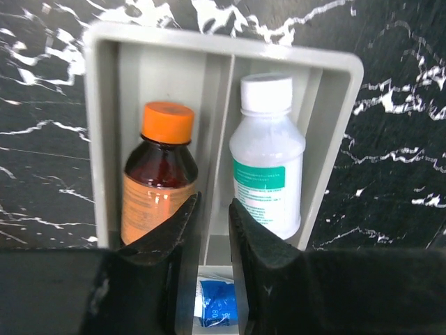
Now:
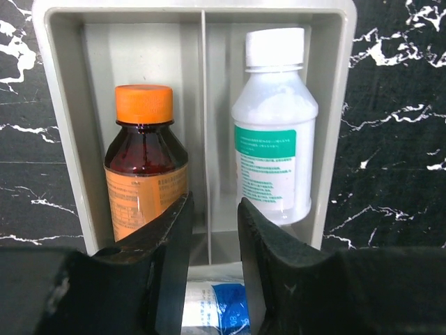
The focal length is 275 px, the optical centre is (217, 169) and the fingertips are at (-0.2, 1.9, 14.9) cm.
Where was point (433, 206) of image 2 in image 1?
[410, 234]
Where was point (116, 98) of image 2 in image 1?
[144, 116]
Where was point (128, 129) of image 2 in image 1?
[150, 144]
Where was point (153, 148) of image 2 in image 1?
[170, 164]
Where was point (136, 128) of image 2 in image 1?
[158, 145]
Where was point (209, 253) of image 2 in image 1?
[205, 255]
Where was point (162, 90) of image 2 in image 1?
[184, 116]
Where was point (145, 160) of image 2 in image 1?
[162, 175]
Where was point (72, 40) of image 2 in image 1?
[110, 57]
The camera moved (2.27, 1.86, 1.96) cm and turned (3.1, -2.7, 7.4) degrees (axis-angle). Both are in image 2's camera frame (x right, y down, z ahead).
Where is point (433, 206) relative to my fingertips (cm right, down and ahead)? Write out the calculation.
Match in image 1: (410, 234)
Lens distortion: small
With the camera's turn undone = (410, 234) rotated by (-3.1, 2.7, -7.4) degrees = (441, 225)
Disparity in y = 225 − 206 = 19 px
Pixels from centre = 225 − 169 = 56 px
Depth = (focal length × move down − pixels from centre × move ahead) ÷ disparity = (275 × 1.86 − 56 × 1.96) ÷ 19 = (511.5 − 109.76) ÷ 19 = 401.74 ÷ 19 = 21.1 cm
Right of the camera ≈ 16.8 cm
Down from the camera ≈ 2.9 cm
Offset = (right, down, depth) − fingertips = (16.8, 2.9, 21.1) − (-0.2, 1.9, 14.9) = (17.0, 1.0, 6.2) cm
Between the fingers? no
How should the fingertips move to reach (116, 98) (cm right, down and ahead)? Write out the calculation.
Match in image 1: (144, 116)
Lens distortion: small
With the camera's turn undone = (144, 116) rotated by (-3.1, 2.7, -7.4) degrees = (153, 141)
Disparity in y = 141 − 98 = 43 px
Pixels from centre = 141 − 169 = -28 px
Depth = (focal length × move down − pixels from centre × move ahead) ÷ disparity = (275 × 1.86 − (-28) × 1.96) ÷ 43 = (511.5 − (-54.88)) ÷ 43 = 566.38 ÷ 43 = 13.2 cm
Right of the camera = (x − centre x) × depth ÷ focal length = (116 − 217) × 13.2 ÷ 275 = -4.8 cm
Down from the camera = (y − centre y) × depth ÷ focal length = (98 − 169) × 13.2 ÷ 275 = -3.4 cm
Offset = (right, down, depth) − fingertips = (-4.8, -3.4, 13.2) − (-0.2, 1.9, 14.9) = (-4.6, -5.3, -1.7) cm
Between the fingers? no
